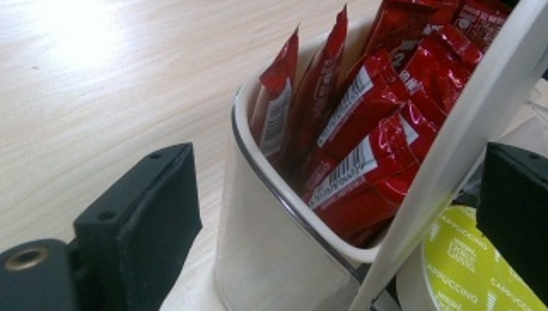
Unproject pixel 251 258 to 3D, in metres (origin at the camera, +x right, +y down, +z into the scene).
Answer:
(-0.008, 0.040, 0.148)

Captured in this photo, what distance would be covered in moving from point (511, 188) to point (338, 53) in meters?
0.072

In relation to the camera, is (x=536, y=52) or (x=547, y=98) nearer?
(x=536, y=52)

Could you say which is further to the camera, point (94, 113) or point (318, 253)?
point (94, 113)

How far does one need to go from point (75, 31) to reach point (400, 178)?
324mm

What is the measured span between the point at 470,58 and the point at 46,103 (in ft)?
0.901

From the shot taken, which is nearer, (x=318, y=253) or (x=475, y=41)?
(x=318, y=253)

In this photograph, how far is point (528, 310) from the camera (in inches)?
4.80

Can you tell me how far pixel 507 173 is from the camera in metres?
0.072

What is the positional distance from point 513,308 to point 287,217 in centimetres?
8.4

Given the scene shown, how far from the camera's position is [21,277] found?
60mm

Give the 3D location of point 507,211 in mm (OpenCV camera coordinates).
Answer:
(48, 12, 73)

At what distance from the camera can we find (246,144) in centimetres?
11.3

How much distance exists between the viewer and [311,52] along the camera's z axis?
135 mm

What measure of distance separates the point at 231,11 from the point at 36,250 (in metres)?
0.370

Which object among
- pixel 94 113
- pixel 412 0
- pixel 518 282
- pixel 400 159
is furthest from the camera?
pixel 94 113

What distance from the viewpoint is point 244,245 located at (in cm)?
14.7

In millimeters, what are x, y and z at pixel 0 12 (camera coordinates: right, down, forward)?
(-229, -120, 322)

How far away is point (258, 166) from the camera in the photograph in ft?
0.355

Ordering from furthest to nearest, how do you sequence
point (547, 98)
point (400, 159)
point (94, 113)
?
1. point (547, 98)
2. point (94, 113)
3. point (400, 159)

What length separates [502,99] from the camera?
63mm

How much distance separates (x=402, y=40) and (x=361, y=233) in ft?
0.301

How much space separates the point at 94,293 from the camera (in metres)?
0.067
